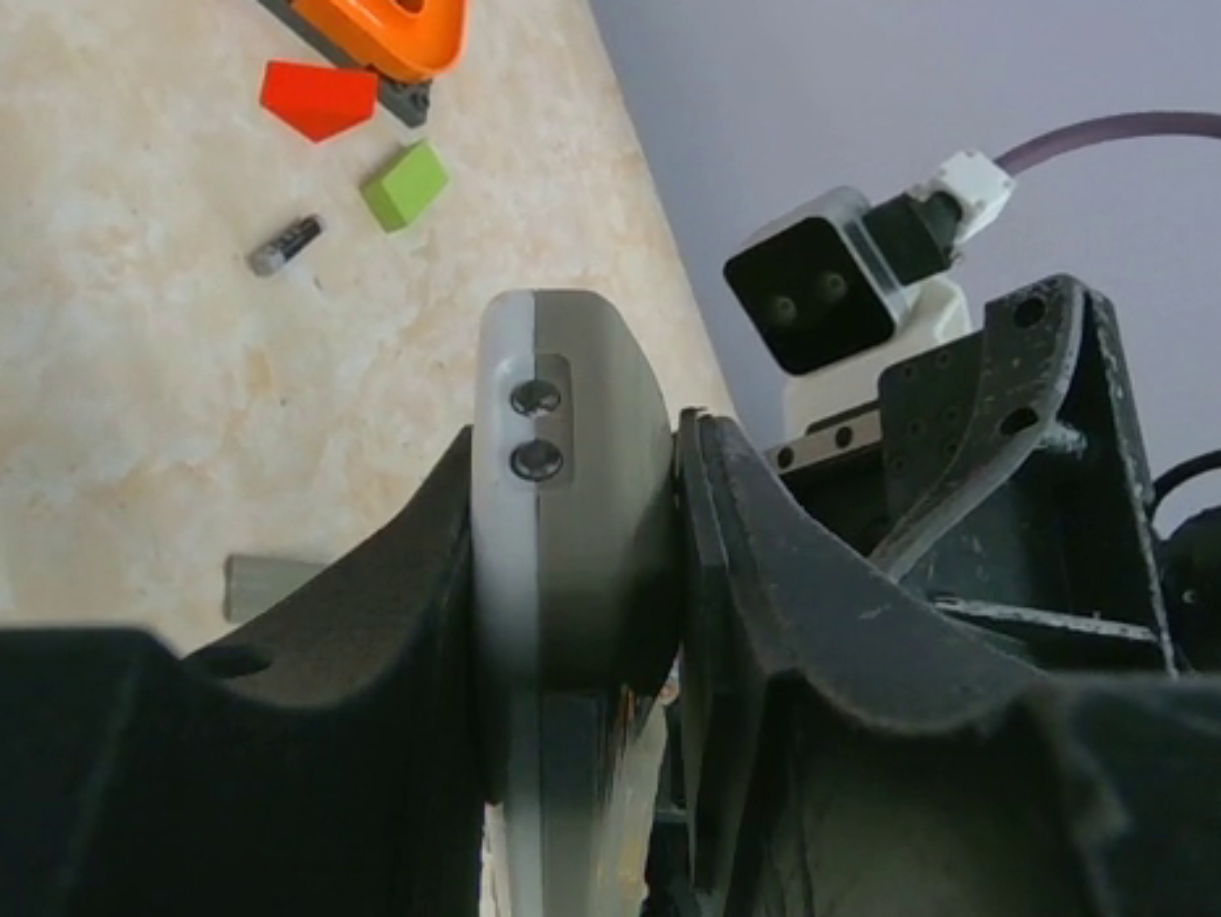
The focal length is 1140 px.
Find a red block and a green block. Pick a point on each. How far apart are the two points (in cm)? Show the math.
Red block: at (320, 100), depth: about 49.7 cm
Green block: at (404, 187), depth: about 54.0 cm
Offset in the image plane: about 4.5 cm
Depth offset = 54.0 - 49.7 = 4.3 cm
Total distance = sqrt(offset in the image plane^2 + depth offset^2) = sqrt(4.5^2 + 4.3^2) = 6.2 cm
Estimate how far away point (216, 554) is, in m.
0.406
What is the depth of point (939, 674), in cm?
7.7
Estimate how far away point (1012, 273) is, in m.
0.791
